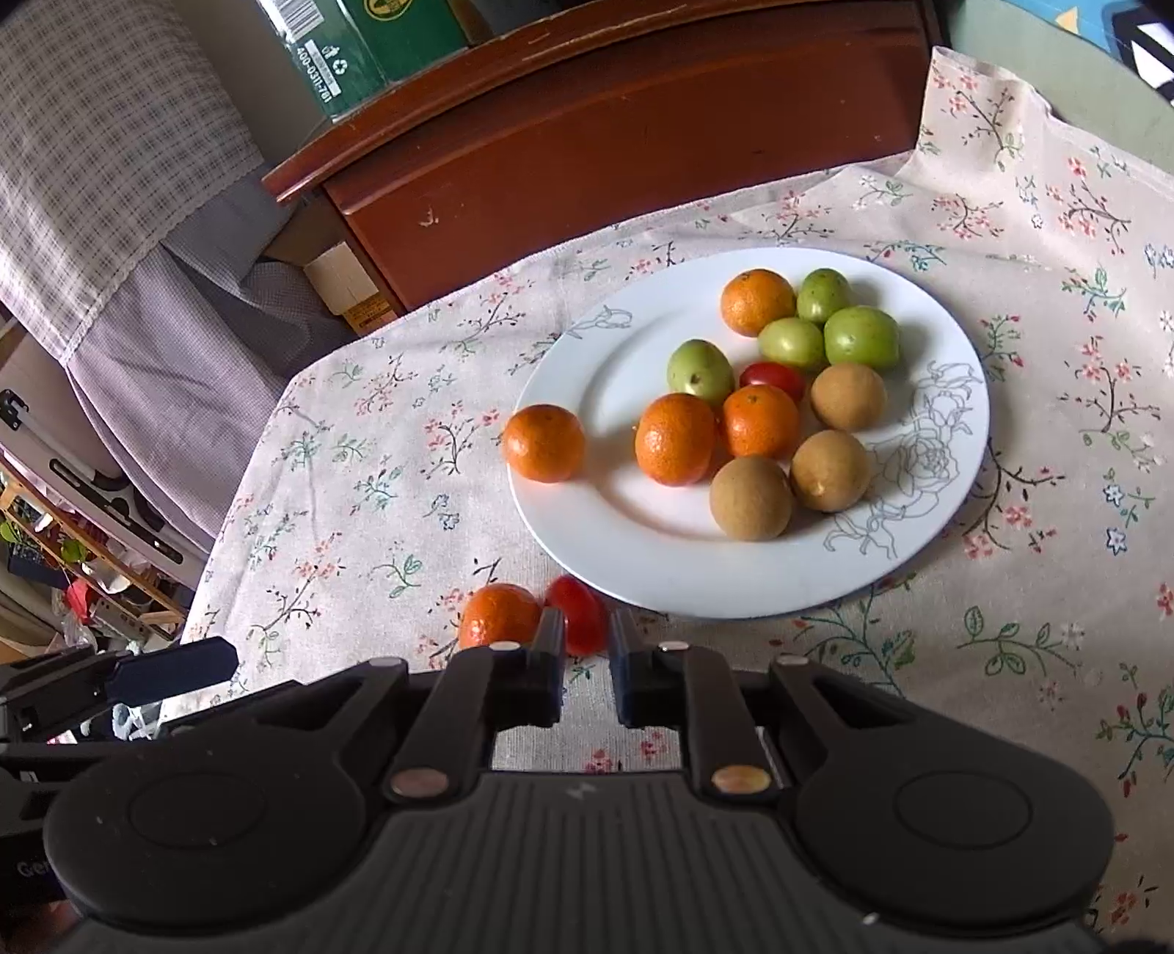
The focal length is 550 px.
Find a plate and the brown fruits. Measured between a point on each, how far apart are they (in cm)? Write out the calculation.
Plate: pixel (661, 566), depth ≈ 18.2 cm
Brown fruits: pixel (753, 498), depth ≈ 16.5 cm
Difference in the image plane ≈ 3.5 cm
Depth difference = 18.2 - 16.5 = 1.7 cm
Total distance = √(difference in the image plane² + depth difference²) = √(3.5² + 1.7²) = 3.9 cm
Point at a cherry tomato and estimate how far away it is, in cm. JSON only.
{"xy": [584, 613], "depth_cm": 16.9}
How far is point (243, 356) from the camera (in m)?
0.490
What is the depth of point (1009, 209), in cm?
22.2
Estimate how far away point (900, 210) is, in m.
0.257
